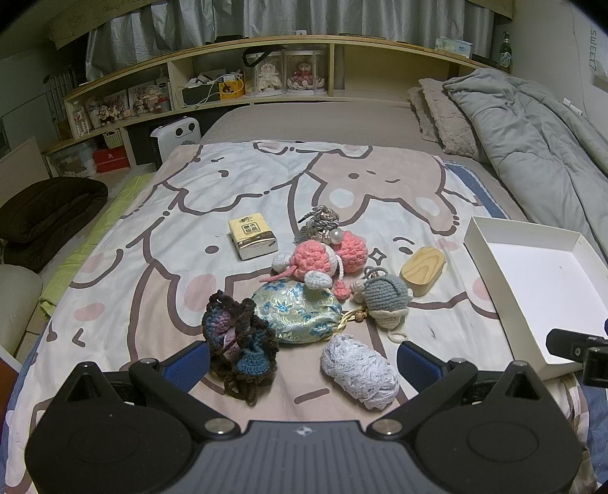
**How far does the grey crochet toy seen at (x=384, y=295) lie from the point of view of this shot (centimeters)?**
29.3

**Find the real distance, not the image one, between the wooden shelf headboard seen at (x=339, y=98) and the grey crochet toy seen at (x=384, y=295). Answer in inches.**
42.4

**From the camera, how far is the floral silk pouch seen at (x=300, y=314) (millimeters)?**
290

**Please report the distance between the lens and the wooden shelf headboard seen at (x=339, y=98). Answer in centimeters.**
103.2

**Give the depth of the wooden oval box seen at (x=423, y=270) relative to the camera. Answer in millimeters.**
354

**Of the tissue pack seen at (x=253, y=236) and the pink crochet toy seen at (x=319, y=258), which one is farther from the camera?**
tissue pack

